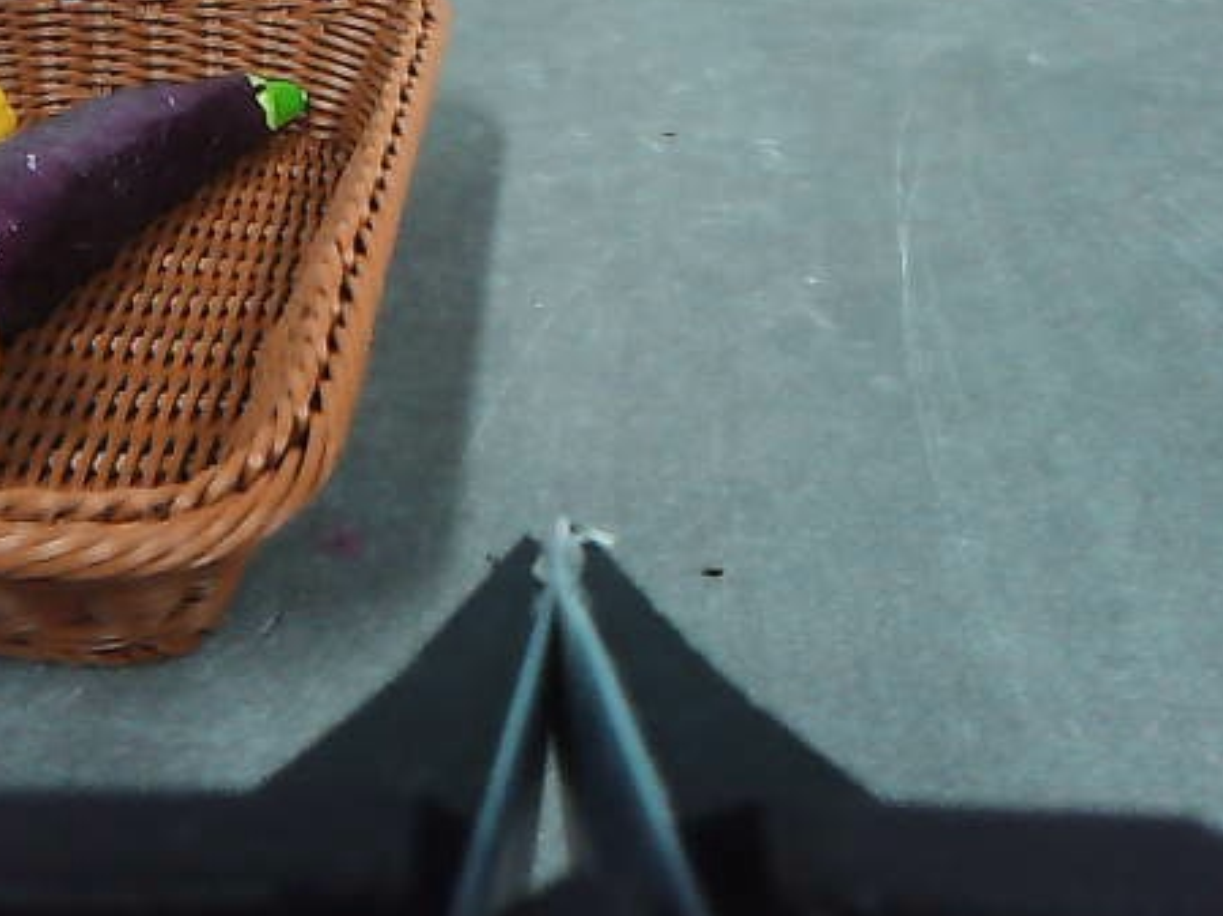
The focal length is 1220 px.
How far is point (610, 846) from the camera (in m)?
0.093
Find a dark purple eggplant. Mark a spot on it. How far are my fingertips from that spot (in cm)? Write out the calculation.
Where the fingertips would meet: pixel (580, 619), depth ≈ 12.3 cm
Dark purple eggplant: pixel (33, 213), depth ≈ 31.1 cm
Forward = object depth − fingertip depth = 31.1 − 12.3 = 18.8 cm
Right of the fingertips ≈ -13.7 cm
Down from the fingertips ≈ -5.8 cm
Distance = √(forward² + right² + down²) = √(18.8² + (-13.7)² + (-5.8)²) = 24.0 cm
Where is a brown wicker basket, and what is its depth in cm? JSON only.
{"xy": [172, 417], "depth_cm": 30.8}
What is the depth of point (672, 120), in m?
0.510
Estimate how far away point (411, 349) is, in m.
0.361
